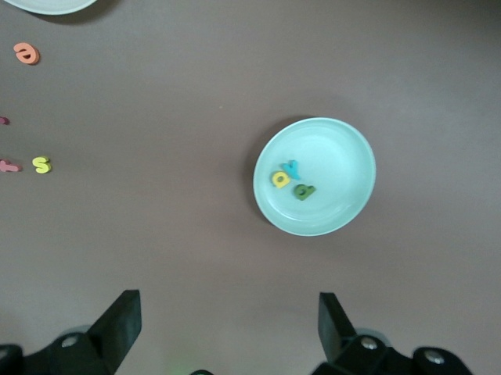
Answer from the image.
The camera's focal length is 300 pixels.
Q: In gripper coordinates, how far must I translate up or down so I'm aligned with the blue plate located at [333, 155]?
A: 75 millimeters up
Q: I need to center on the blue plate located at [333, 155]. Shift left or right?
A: right
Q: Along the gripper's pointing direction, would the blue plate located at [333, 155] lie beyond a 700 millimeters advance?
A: no
